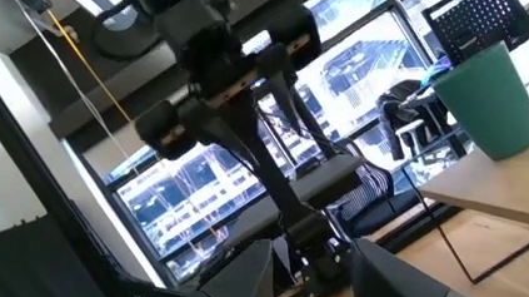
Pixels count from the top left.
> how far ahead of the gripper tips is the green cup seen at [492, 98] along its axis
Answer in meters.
0.310
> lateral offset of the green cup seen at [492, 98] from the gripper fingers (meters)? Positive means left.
-0.201
